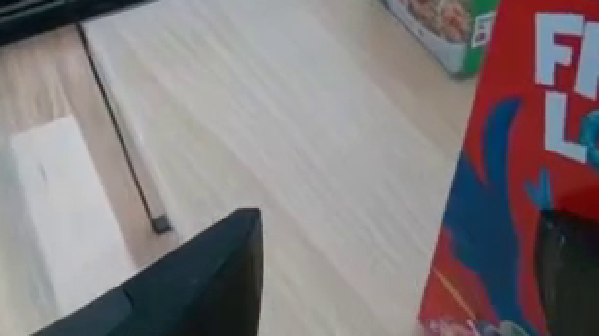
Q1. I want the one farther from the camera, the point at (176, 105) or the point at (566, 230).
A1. The point at (176, 105)

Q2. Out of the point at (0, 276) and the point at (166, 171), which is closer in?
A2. The point at (166, 171)

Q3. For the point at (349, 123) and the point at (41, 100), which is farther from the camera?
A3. The point at (41, 100)

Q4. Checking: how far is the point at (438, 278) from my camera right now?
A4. Approx. 148 mm

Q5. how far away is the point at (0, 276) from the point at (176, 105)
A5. Approx. 198 mm

